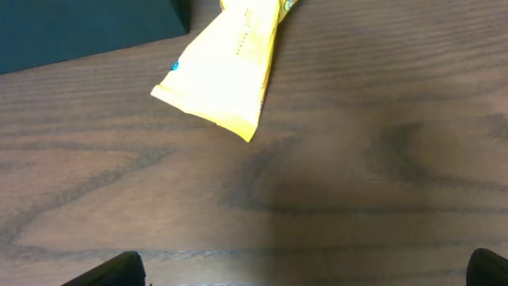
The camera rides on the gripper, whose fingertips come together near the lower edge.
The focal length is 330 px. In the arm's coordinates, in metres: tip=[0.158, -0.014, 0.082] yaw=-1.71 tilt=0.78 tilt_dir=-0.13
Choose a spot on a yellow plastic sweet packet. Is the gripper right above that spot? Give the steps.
Yellow plastic sweet packet: at (214, 84)
Spot straight below the gripper: (301, 277)
Offset right in the picture ≈ -0.054 m
Offset up in the picture ≈ 0.112 m
Picture right, in the arm's axes = (cos(yaw), sin(yaw)) = (cos(-1.71), sin(-1.71)) = (-0.139, -0.990)
Picture up, in the arm's axes = (-sin(yaw), cos(yaw)) = (0.990, -0.139)
Move = offset right × picture right + offset up × picture up = -0.054 × (-0.139, -0.990) + 0.112 × (0.990, -0.139) = (0.118, 0.038) m
Goal = tip + move = (0.158, -0.014) + (0.118, 0.038) = (0.276, 0.024) m
Distance to move = √(0.118² + 0.038²) = 0.124 m
Lined up (within 0.02 m)? 0.124 ≥ 0.02, so no
